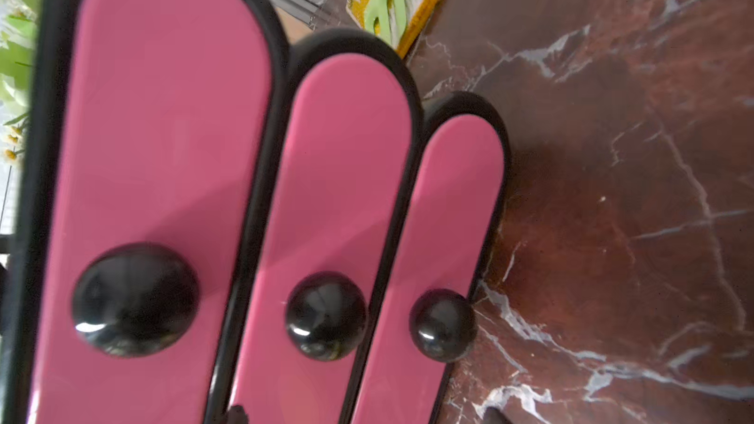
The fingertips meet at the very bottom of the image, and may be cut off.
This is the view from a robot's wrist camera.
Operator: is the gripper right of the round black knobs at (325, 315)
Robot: Yes
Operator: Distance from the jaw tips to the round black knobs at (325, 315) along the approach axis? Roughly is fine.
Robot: 3 cm
